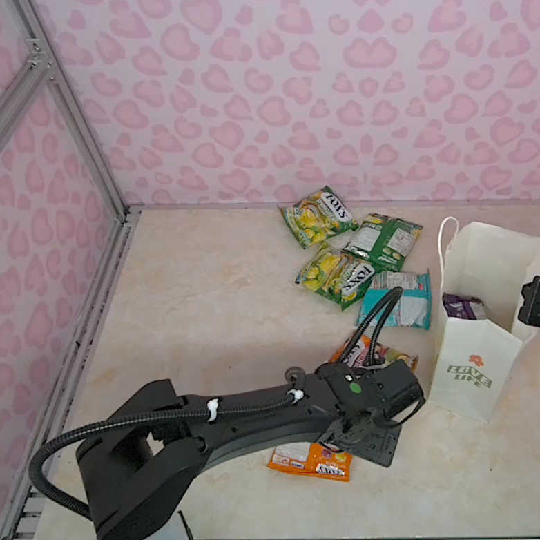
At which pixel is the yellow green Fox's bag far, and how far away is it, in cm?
(319, 216), 116.8 cm
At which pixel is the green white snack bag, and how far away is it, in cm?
(389, 244), 112.0 cm
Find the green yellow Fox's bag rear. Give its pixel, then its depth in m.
(335, 275), 1.053 m
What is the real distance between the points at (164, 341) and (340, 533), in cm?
47.3
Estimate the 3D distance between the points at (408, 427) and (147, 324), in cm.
54.1
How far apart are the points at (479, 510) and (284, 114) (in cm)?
81.4
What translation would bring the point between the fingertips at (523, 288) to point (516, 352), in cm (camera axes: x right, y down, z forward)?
-2.9, 8.4, -5.5
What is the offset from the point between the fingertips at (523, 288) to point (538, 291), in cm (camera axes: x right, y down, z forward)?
-1.9, -0.6, -10.7
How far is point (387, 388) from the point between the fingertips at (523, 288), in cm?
26.9
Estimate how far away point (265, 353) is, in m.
0.989
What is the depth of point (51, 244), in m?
1.001
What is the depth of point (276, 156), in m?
1.157
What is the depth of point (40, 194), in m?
0.967
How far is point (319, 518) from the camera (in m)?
0.807
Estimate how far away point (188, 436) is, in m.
0.448
